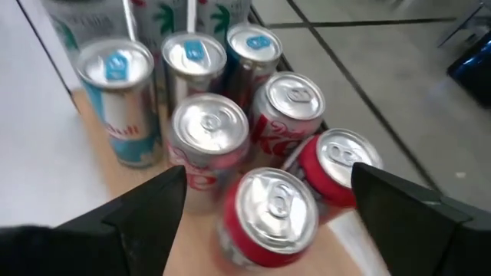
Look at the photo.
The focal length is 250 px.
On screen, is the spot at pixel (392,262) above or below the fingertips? Below.
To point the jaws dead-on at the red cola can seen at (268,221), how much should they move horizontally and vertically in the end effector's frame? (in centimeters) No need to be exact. Right by 1 cm, then down by 5 cm.
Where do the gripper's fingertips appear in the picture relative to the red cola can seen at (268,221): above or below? Above.
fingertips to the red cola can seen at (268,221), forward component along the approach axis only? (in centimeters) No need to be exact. 3 cm.
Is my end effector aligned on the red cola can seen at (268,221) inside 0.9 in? Nope.
